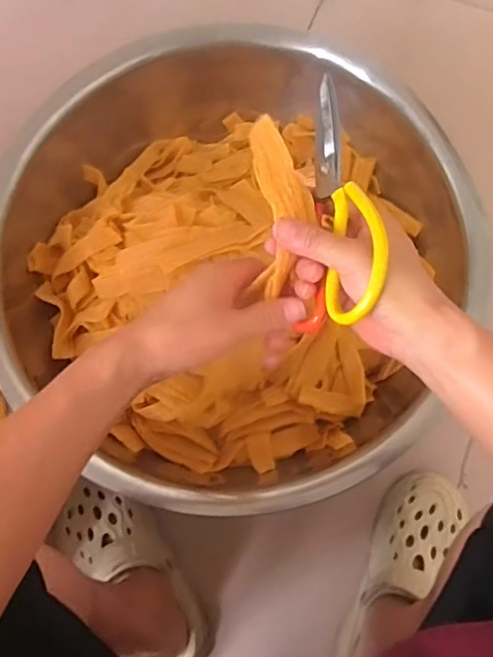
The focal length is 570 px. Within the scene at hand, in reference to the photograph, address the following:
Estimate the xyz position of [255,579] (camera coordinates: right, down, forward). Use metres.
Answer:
(0.013, 0.332, 0.797)

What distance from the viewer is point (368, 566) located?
0.761 metres

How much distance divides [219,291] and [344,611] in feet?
1.778

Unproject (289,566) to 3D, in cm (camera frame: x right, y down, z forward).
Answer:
(5.8, 31.5, 79.7)

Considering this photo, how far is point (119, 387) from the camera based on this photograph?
376 mm

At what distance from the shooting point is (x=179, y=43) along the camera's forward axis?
2.342 feet

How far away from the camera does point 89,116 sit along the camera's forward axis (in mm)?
1056

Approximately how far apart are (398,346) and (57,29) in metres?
0.958

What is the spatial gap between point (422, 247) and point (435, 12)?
1.489 ft

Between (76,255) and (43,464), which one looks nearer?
(43,464)

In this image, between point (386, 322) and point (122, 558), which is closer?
point (386, 322)

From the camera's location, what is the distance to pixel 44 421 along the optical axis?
349 mm

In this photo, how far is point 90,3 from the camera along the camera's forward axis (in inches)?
40.62

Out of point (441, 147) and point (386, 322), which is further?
point (441, 147)

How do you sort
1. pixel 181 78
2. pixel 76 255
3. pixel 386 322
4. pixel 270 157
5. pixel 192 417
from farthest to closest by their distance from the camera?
pixel 181 78, pixel 76 255, pixel 192 417, pixel 270 157, pixel 386 322

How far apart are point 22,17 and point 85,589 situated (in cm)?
97.8

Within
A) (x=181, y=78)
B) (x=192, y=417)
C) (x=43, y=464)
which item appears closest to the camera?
(x=43, y=464)

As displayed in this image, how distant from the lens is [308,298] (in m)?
0.416

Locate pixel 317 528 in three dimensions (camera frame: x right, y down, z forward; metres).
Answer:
(0.097, 0.269, 0.801)

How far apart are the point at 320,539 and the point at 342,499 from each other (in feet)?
0.195

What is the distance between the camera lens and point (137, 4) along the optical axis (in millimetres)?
1027

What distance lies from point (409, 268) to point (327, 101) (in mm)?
160

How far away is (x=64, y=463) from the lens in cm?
35.3
